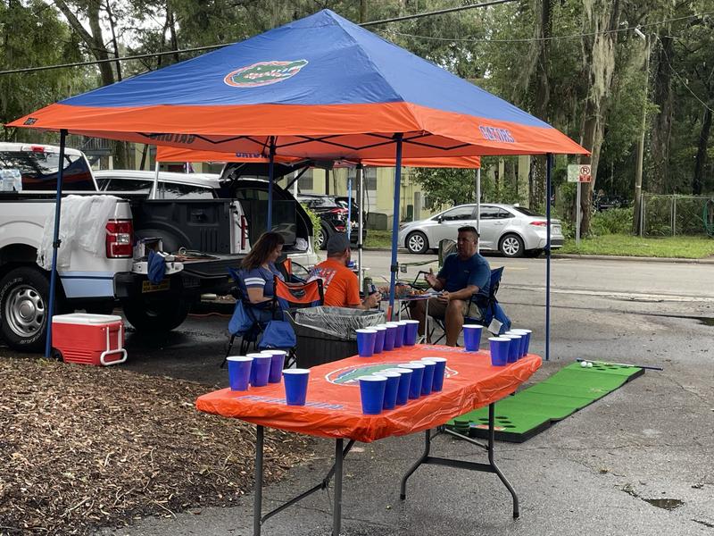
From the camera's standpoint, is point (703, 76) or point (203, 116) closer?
point (203, 116)

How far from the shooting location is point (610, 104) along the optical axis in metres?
27.7

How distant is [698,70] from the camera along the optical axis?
147 ft

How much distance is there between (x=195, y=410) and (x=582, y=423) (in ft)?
9.48

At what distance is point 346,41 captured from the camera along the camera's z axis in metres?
7.70

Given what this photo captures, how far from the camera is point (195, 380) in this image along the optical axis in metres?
8.05

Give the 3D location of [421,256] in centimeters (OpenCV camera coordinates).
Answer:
(175, -30, 2400)

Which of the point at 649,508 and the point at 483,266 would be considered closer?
the point at 649,508

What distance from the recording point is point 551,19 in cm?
2636

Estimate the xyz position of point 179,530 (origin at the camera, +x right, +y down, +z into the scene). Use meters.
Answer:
(-0.88, 1.30, 4.42)

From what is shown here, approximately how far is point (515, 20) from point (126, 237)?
23286mm

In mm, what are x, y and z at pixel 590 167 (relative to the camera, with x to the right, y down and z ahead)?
(6642, -2858, 25312)

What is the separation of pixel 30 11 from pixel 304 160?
42.4 feet

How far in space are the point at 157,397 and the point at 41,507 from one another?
218 cm

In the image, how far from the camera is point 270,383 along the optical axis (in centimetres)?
420

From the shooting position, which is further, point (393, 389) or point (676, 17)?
point (676, 17)

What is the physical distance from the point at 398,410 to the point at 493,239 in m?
20.5

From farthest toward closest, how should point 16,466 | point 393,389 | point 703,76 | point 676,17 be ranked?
point 703,76, point 676,17, point 16,466, point 393,389

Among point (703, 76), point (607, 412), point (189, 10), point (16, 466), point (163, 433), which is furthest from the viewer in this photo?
point (703, 76)

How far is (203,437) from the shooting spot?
18.6 ft

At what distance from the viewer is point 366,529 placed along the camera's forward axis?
15.0 feet

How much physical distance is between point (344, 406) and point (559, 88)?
2562 cm

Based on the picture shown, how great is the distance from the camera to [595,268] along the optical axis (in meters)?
20.4
